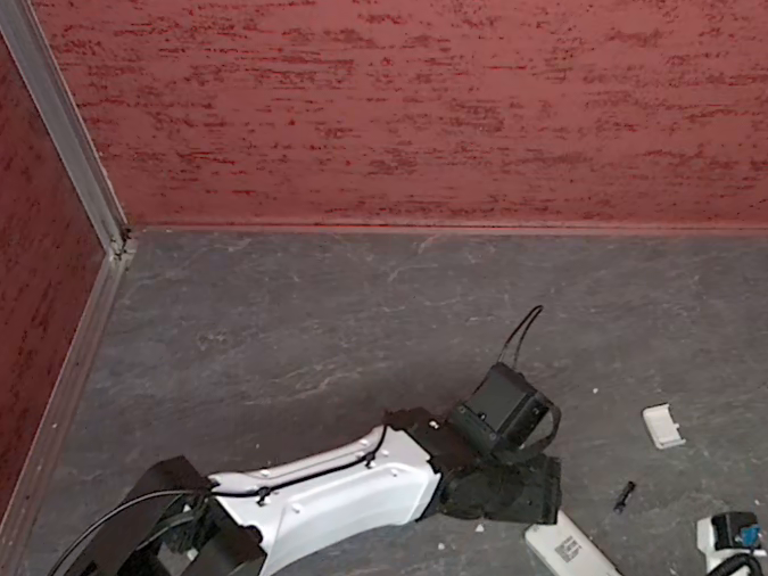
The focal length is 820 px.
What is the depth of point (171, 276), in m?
1.19
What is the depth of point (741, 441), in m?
1.02
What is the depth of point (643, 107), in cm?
109.7
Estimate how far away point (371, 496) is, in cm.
57.8
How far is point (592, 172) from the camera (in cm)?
118.7
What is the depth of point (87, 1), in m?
0.99
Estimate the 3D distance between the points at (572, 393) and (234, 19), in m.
0.62
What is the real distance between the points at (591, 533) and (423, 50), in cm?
61.6
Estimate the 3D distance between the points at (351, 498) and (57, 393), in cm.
73.0
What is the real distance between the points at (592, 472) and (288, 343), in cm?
43.8
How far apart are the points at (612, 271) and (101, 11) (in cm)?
74.9
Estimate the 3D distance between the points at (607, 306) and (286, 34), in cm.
55.3
